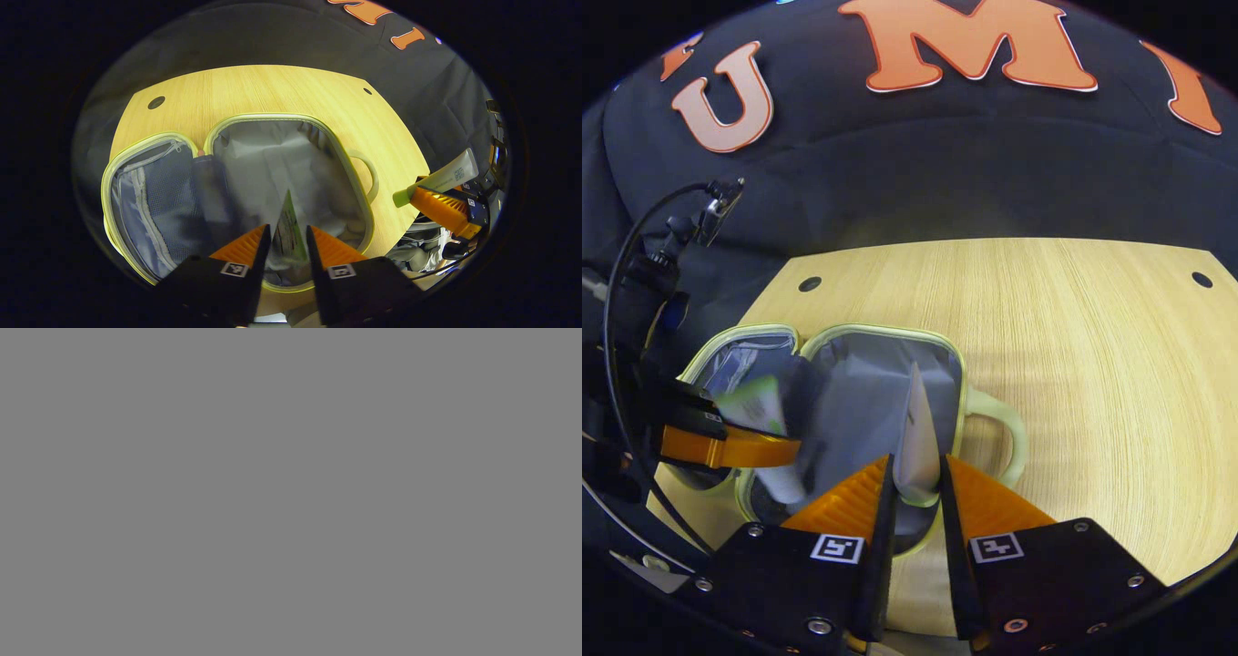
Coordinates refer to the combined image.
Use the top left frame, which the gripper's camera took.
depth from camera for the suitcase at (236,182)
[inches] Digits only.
9

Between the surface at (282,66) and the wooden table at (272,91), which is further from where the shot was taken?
surface at (282,66)

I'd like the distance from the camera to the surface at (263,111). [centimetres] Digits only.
32

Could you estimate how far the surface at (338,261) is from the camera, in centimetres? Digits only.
8

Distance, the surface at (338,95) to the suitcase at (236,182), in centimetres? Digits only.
48

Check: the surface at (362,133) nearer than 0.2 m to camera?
no

